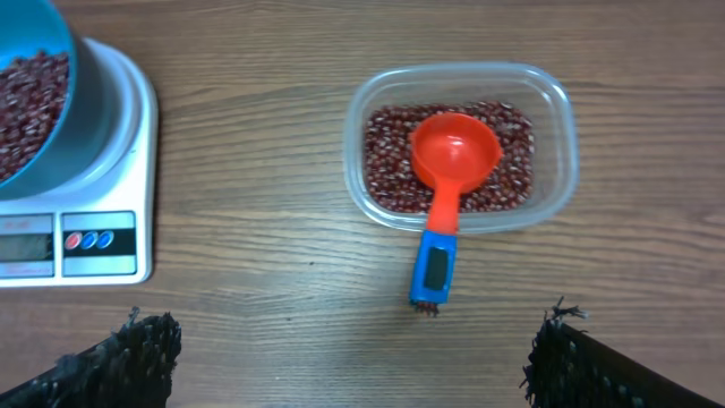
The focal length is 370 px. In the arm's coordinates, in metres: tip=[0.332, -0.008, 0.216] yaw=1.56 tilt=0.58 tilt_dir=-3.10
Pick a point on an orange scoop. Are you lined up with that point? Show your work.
Orange scoop: at (457, 147)
Spot straight below the gripper: (368, 282)
Error right in the picture ≈ 0.072 m
Error up in the picture ≈ 0.110 m
Picture right, in the arm's axes = (cos(yaw), sin(yaw)) = (cos(1.56), sin(1.56)) = (0.011, 1.000)
Picture up, in the arm's axes = (-sin(yaw), cos(yaw)) = (-1.000, 0.011)
Move = error right × picture right + error up × picture up = 0.072 × (0.011, 1.000) + 0.110 × (-1.000, 0.011) = (-0.109, 0.073) m
New position = tip + move = (0.332, -0.008) + (-0.109, 0.073) = (0.223, 0.065) m
Distance to move = √((-0.109)² + 0.073²) = 0.131 m
Lined up (within 0.02 m)? 0.131 ≥ 0.02, so no
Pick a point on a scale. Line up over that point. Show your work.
Scale: at (76, 228)
Spot straight below the gripper: (368, 282)
Error right in the picture ≈ -0.251 m
Error up in the picture ≈ 0.042 m
Picture right, in the arm's axes = (cos(yaw), sin(yaw)) = (cos(1.56), sin(1.56)) = (0.011, 1.000)
Picture up, in the arm's axes = (-sin(yaw), cos(yaw)) = (-1.000, 0.011)
Move = error right × picture right + error up × picture up = -0.251 × (0.011, 1.000) + 0.042 × (-1.000, 0.011) = (-0.045, -0.251) m
New position = tip + move = (0.332, -0.008) + (-0.045, -0.251) = (0.287, -0.259) m
Distance to move = √((-0.045)² + (-0.251)²) = 0.255 m
Already lined up (within 0.02 m)? 0.255 ≥ 0.02, so no
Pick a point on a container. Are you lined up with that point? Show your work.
Container: at (457, 83)
Spot straight below the gripper: (368, 282)
Error right in the picture ≈ 0.066 m
Error up in the picture ≈ 0.150 m
Picture right, in the arm's axes = (cos(yaw), sin(yaw)) = (cos(1.56), sin(1.56)) = (0.011, 1.000)
Picture up, in the arm's axes = (-sin(yaw), cos(yaw)) = (-1.000, 0.011)
Move = error right × picture right + error up × picture up = 0.066 × (0.011, 1.000) + 0.150 × (-1.000, 0.011) = (-0.149, 0.068) m
New position = tip + move = (0.332, -0.008) + (-0.149, 0.068) = (0.183, 0.060) m
Distance to move = √((-0.149)² + 0.068²) = 0.164 m
Lined up (within 0.02 m)? 0.164 ≥ 0.02, so no
